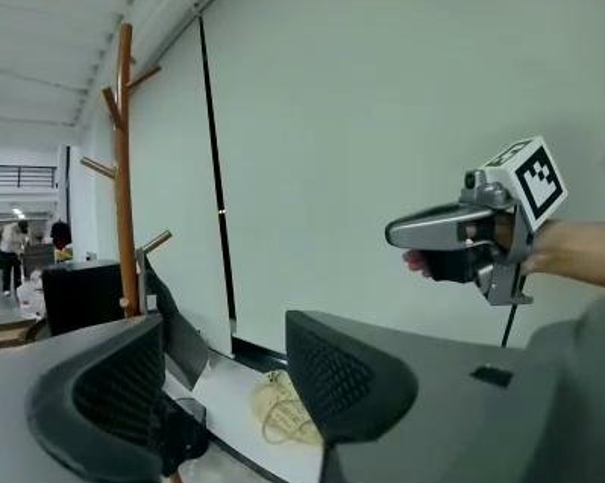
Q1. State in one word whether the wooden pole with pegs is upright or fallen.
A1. Upright

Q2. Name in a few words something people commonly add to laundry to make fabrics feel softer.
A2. Fabric softener

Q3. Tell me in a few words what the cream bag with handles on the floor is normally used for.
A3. Carrying belongings

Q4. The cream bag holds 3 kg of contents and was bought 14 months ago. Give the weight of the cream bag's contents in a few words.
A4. 3 kg

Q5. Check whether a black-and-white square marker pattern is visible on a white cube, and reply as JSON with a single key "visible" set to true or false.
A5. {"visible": true}

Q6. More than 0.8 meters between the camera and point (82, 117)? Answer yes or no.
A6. yes

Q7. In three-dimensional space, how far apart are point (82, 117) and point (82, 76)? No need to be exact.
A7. About 0.8 meters, straight-line.

